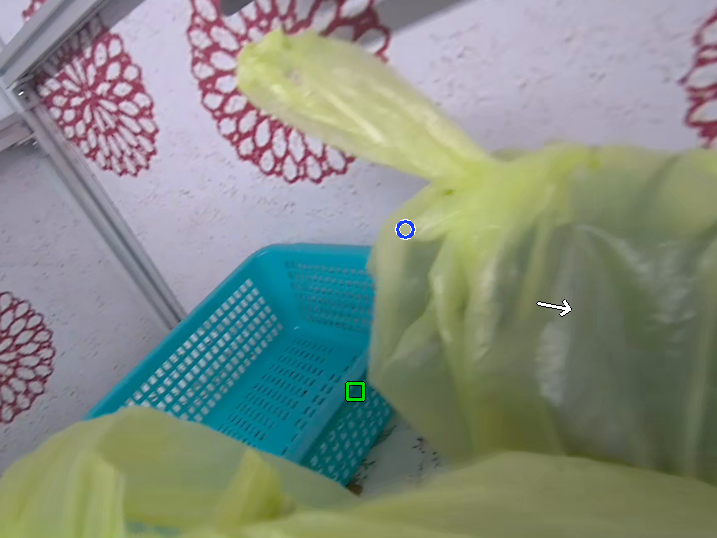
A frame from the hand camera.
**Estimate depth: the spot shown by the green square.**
around 12.0 inches

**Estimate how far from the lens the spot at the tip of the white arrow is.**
around 5.7 inches

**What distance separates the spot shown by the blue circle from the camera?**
around 7.4 inches

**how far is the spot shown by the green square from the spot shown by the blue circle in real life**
around 6.0 inches

